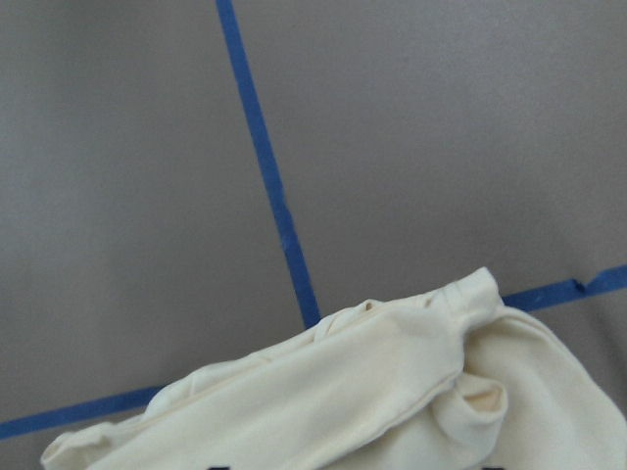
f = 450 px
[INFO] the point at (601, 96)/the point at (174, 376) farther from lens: point at (174, 376)
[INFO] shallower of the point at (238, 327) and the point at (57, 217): point at (238, 327)
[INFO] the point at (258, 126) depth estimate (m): 0.261
